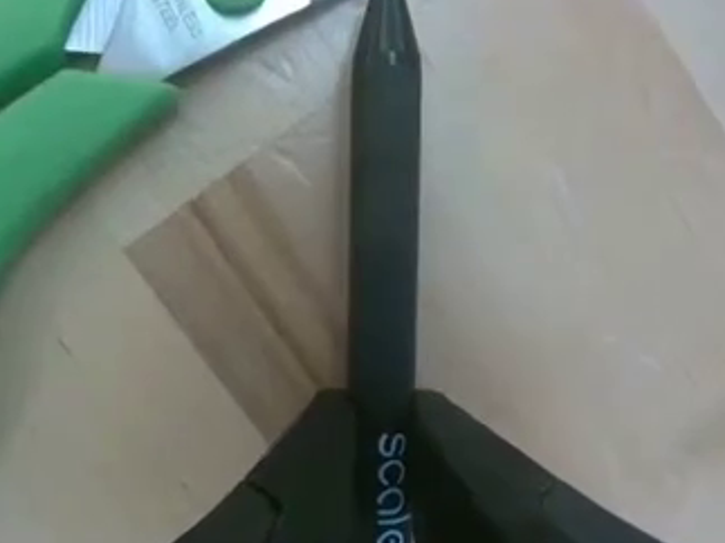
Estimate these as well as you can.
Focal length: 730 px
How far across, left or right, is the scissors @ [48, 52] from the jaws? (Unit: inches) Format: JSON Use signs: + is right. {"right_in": -1.8}
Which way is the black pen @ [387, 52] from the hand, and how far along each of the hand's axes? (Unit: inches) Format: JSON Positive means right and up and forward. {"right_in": 0.0, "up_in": 2.0, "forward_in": 0.4}
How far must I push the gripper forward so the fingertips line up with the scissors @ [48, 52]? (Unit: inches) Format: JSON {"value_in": 0.4}
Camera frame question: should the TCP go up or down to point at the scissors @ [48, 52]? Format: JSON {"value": "up"}
